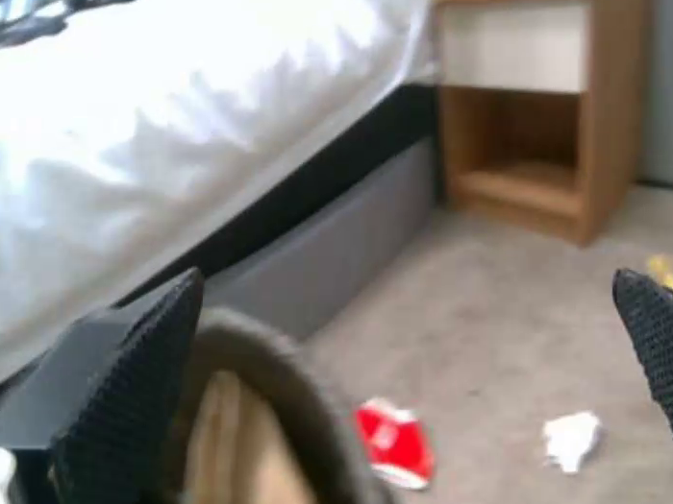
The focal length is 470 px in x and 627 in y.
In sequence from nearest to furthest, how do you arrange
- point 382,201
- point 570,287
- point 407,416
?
1. point 407,416
2. point 570,287
3. point 382,201

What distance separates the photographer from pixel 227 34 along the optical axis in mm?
816

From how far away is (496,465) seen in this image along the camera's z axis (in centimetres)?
70.7

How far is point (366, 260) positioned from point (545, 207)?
45.5 cm

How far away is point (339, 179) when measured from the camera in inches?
41.62

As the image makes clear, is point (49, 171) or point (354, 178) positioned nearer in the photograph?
point (49, 171)

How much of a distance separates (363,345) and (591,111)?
23.97 inches

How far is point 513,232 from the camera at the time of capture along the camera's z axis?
1.190 metres

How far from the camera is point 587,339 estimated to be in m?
0.856

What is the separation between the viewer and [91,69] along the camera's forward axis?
707 mm

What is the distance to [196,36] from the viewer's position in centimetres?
78.9

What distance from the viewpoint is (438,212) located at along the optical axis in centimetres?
135.4

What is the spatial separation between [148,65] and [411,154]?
65.5 cm

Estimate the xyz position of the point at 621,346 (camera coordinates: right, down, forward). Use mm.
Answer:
(521, 129, 822)

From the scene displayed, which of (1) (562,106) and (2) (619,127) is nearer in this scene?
(2) (619,127)

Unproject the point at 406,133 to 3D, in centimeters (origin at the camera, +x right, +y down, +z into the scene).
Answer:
(17.5, -22.1, 118.0)

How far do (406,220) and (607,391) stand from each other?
1.933 ft

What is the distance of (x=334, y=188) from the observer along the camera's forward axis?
1050mm

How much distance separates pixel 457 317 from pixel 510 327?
116mm

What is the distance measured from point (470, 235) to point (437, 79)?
12.35 inches

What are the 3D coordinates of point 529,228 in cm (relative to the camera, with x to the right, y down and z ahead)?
(49.7, -4.5, 119.0)

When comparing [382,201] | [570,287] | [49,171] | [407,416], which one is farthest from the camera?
[382,201]

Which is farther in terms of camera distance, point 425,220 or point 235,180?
point 425,220
